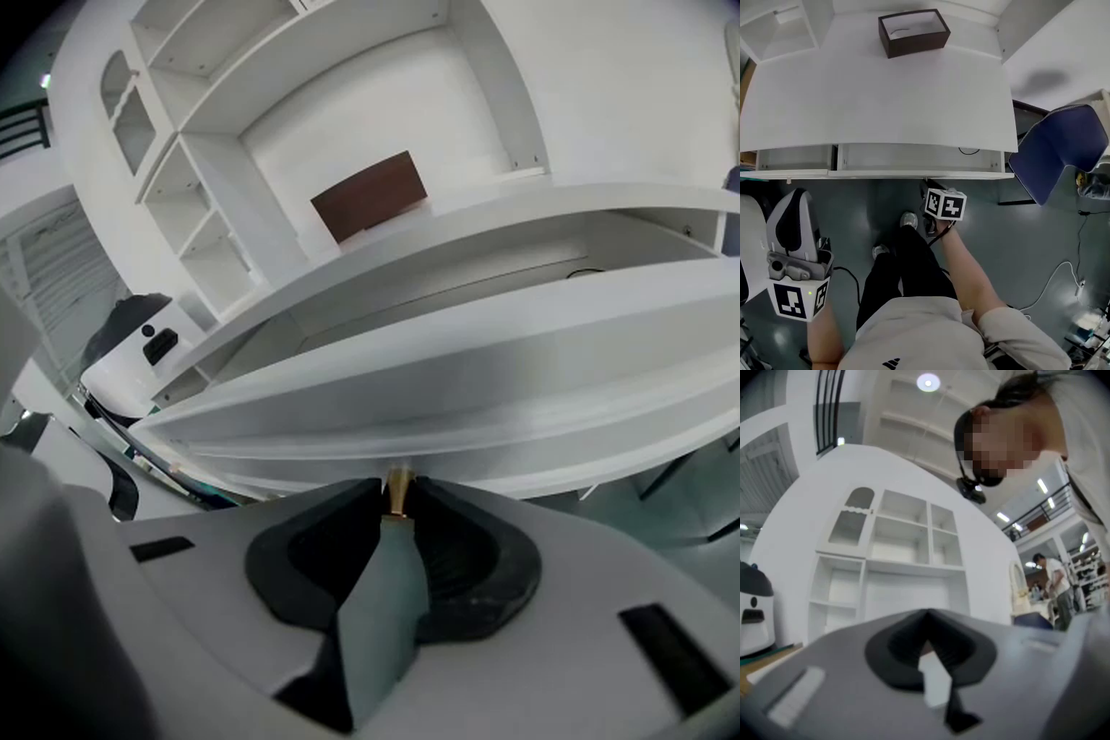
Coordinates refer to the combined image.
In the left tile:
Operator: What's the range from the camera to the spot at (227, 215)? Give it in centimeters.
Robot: About 43.6 cm from the camera.
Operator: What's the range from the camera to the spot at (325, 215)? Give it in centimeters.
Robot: About 35.0 cm from the camera.
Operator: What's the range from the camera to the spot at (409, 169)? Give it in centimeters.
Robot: About 30.6 cm from the camera.
